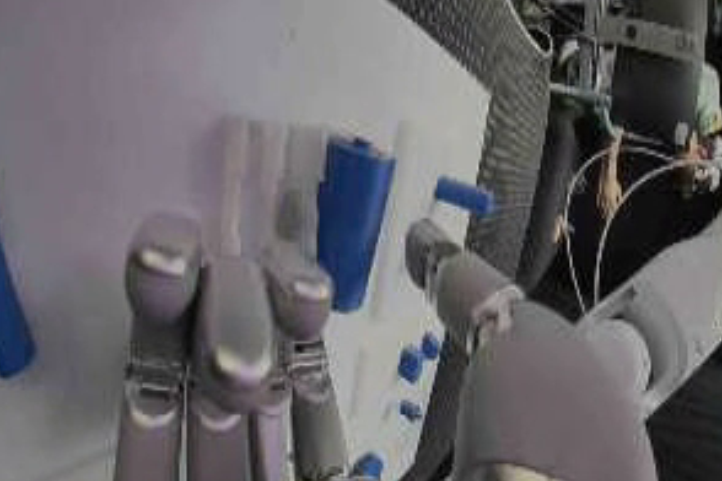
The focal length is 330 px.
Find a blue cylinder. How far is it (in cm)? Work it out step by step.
Position in the image: (352, 217)
Opposite edges: (320, 219), (382, 232)
Span in pixels = √((382 − 320)² + (232 − 219)²) = 63 px
Real span ≈ 2.8 cm
Depth = focal length × real span / span in pixels = 330 × 2.8 / 63 = 14.7 cm
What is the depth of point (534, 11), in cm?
100.5
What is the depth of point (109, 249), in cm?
9.4
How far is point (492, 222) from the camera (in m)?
0.404
